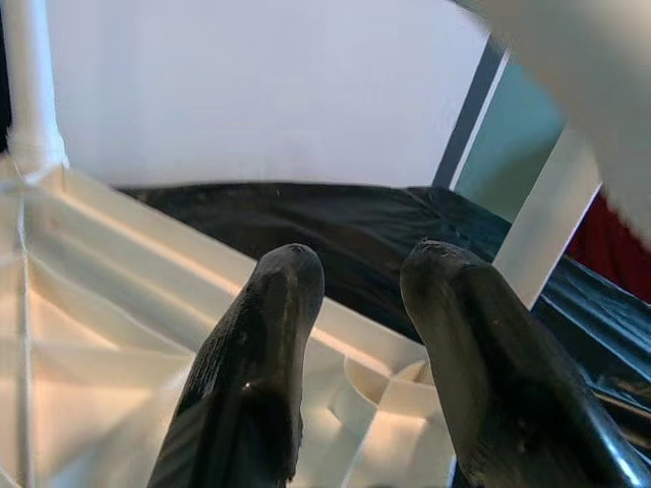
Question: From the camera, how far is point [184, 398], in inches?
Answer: approx. 2.4 inches

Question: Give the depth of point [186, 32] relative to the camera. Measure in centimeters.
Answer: approx. 43.8 centimeters

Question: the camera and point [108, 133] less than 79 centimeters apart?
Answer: yep

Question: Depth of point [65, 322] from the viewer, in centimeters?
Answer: approx. 26.4 centimeters

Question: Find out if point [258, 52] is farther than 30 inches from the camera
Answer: nope

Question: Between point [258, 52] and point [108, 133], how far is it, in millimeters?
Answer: approx. 204 millimeters

